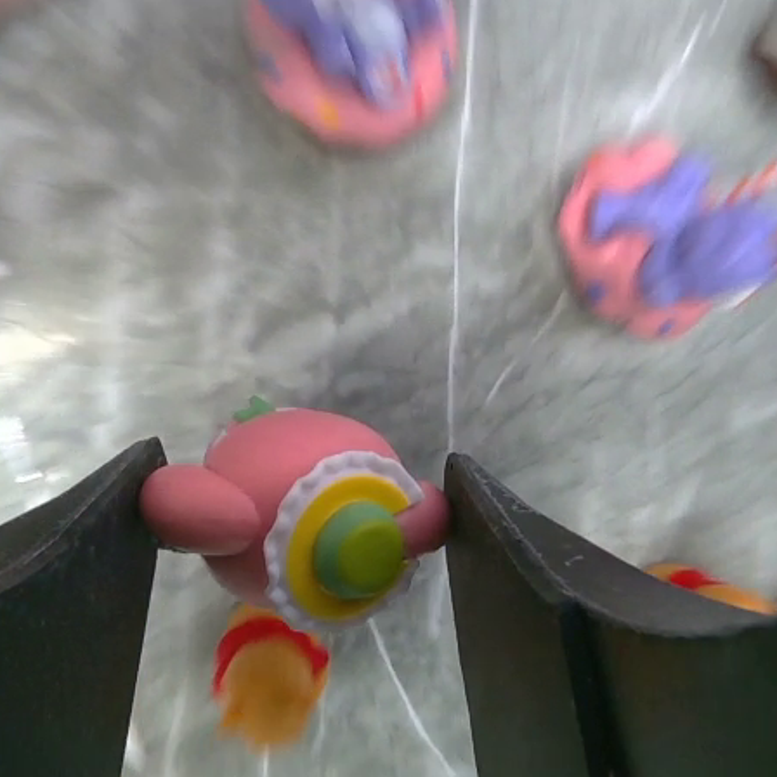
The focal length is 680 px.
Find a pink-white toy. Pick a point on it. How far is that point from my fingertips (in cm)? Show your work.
Where the fingertips would meet: at (308, 465), depth ≈ 14.9 cm
Pink-white toy: at (306, 514), depth ≈ 12.1 cm
Forward = object depth − fingertip depth = 12.1 − 14.9 = -2.8 cm
Right of the fingertips ≈ 0.1 cm
Down from the fingertips ≈ 0.5 cm
Distance = √(forward² + right² + down²) = √((-2.8)² + 0.1² + 0.5²) = 2.8 cm
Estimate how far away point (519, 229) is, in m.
0.223
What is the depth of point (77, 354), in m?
0.195
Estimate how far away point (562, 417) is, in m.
0.228
